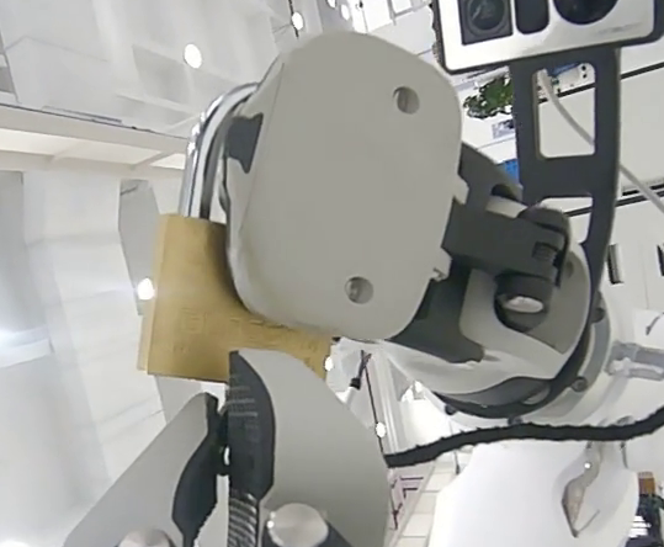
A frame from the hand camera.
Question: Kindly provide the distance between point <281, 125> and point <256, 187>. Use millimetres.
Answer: 13mm

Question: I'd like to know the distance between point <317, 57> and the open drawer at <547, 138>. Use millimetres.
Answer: I can't find the open drawer in this picture.

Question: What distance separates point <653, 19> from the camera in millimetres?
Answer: 206mm

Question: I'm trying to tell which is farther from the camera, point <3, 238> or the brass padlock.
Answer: point <3, 238>

